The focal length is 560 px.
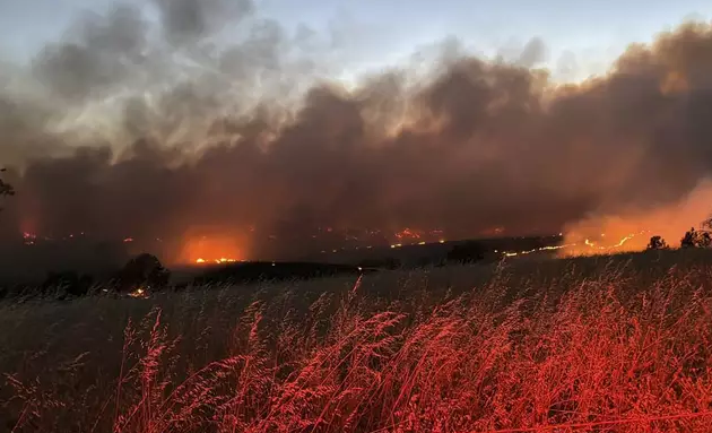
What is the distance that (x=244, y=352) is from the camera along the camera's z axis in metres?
6.73

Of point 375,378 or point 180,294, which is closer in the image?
point 375,378

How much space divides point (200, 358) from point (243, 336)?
2.72ft

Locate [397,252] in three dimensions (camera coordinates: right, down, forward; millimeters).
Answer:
(2763, 2433, 37601)

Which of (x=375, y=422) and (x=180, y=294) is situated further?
(x=180, y=294)

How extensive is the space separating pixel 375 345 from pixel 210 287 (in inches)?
337

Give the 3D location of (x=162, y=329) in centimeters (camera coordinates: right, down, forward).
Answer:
(-277, 162, 804)

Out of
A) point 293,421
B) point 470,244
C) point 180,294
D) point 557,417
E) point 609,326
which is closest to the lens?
point 293,421

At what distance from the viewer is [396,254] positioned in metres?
33.5

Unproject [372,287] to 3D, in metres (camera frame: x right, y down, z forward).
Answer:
(0.36, 1.57, 12.38)

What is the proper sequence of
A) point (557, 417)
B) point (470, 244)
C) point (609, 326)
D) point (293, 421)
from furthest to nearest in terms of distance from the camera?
point (470, 244)
point (609, 326)
point (557, 417)
point (293, 421)

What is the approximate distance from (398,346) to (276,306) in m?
3.05

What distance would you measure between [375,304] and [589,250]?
58.1ft

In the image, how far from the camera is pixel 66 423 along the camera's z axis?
5010 mm

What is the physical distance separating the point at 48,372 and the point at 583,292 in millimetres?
7082

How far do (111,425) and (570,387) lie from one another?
13.6ft

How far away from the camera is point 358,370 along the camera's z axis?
5983 millimetres

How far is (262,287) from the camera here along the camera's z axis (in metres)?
12.6

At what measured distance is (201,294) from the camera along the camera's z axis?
11.2 meters

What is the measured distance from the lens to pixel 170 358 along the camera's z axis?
6.19 meters

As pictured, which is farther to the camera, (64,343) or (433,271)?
(433,271)

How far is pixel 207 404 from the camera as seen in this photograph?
5296 millimetres

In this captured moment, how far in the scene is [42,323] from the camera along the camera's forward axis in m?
7.92
